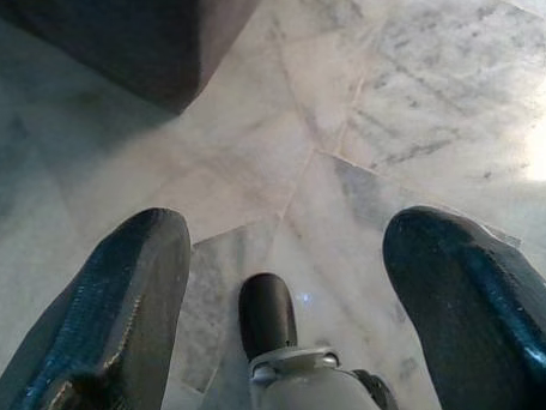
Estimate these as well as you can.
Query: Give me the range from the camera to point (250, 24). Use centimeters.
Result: 69.6cm
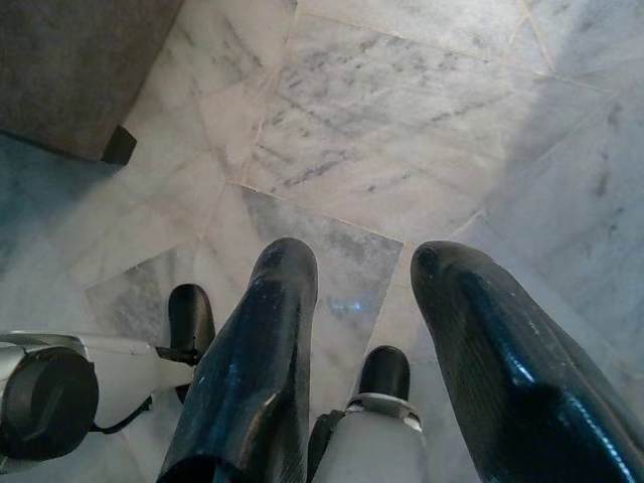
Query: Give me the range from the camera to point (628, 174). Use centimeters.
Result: 59.5cm
